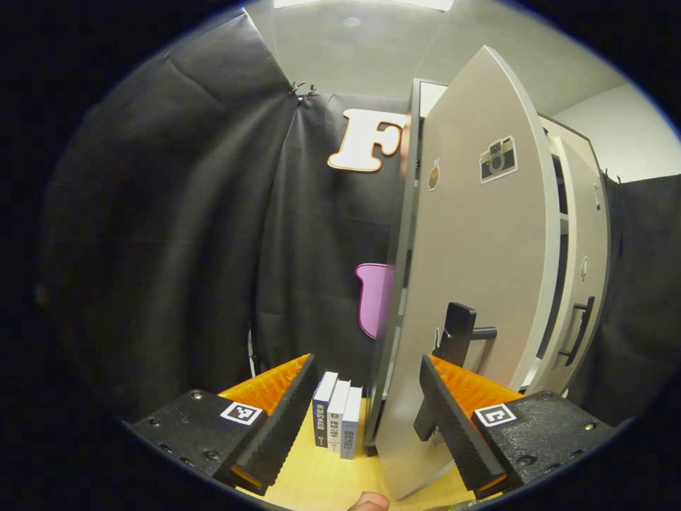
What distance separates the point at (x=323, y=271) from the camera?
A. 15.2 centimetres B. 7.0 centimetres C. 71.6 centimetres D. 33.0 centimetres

C

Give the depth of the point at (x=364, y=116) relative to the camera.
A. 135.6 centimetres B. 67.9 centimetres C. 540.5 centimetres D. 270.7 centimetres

B

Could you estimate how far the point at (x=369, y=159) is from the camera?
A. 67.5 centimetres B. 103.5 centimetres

A

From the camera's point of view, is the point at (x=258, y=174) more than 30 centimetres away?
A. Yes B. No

A

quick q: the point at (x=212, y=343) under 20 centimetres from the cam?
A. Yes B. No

B

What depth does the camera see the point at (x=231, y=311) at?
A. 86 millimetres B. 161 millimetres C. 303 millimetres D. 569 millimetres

D

